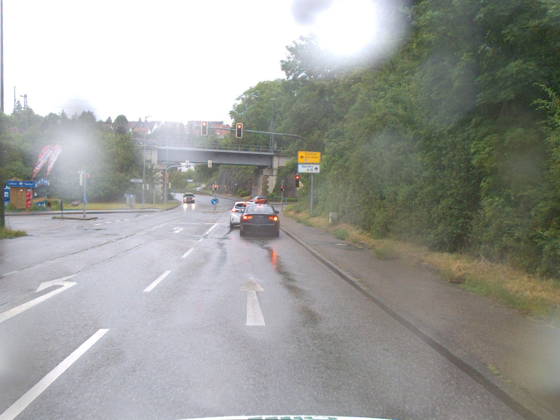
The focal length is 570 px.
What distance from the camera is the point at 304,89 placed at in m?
51.5

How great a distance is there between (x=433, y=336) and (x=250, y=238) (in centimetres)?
1832

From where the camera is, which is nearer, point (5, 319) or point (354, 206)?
point (5, 319)

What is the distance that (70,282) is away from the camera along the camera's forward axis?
1046 centimetres

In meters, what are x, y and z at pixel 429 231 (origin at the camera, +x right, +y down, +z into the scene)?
(4.26, 0.59, 16.24)

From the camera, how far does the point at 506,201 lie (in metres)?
12.3

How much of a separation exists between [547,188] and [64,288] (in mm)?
8826

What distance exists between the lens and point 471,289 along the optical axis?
1084 cm

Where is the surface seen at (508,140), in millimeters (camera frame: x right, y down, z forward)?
(4765, -1370, 11913)

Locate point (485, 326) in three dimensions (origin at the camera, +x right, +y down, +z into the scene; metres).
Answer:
(2.56, 1.38, 7.13)

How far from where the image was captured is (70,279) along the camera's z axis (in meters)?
11.1

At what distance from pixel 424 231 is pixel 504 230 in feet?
15.9

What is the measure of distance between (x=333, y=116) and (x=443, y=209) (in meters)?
32.0

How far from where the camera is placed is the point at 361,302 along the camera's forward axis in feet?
29.6

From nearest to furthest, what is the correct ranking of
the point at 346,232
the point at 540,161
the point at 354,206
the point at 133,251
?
the point at 540,161, the point at 133,251, the point at 346,232, the point at 354,206

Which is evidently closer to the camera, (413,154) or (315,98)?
(413,154)

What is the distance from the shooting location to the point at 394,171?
2138 centimetres

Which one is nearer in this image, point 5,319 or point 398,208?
point 5,319

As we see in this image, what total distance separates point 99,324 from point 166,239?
14.9 metres

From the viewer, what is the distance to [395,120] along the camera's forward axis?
67.3 feet

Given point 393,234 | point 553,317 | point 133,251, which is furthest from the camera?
point 393,234

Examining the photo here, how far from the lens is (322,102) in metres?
49.1

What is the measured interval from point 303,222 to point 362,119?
40.1ft
